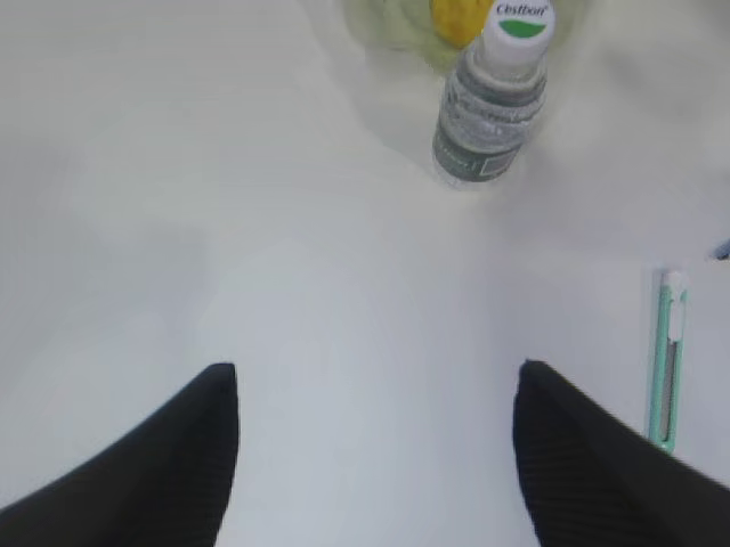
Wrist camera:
my fingertips and the bottle at (x=493, y=99): how far apart?
[A] 12 cm [B] 7 cm [C] 23 cm
C
